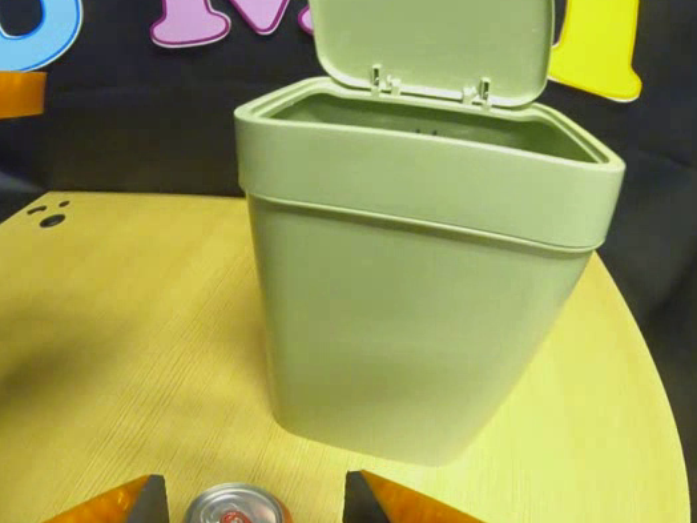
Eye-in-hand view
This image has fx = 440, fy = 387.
From where this photo was taken, how far away is the wooden worktop located at [33, 341], in cm?
=> 38.2 centimetres
From where this photo was taken, how far away is the bin located at [417, 262], in cm?
=> 19.8 centimetres
From where this photo was taken, how far away is the spot at pixel [393, 242], in cm?
=> 19.5 centimetres
From where this photo was taken, how far away is the spot at pixel [45, 410], in cm?
=> 30.4 centimetres
From where this photo was taken, how far away is the spot at pixel [502, 216], in cm?
=> 17.2 centimetres
From where this photo was taken, how far away is the spot at pixel [69, 180], in cm?
=> 72.2 centimetres
What's the camera depth reading for the spot at pixel [51, 362], in cm?
=> 35.9 centimetres
